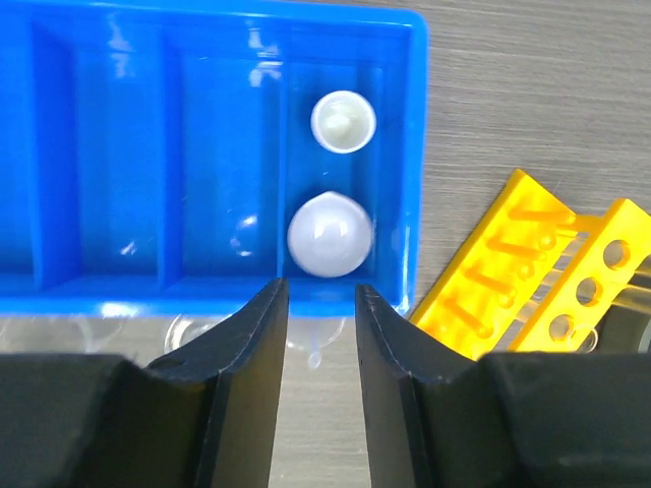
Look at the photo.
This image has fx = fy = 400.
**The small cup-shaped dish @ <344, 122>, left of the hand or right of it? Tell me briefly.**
Right, no doubt.

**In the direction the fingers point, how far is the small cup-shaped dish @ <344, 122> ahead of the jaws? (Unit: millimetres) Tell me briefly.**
181 mm from the fingertips.

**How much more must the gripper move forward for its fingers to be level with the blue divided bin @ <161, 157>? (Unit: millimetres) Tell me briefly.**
139 mm ahead.

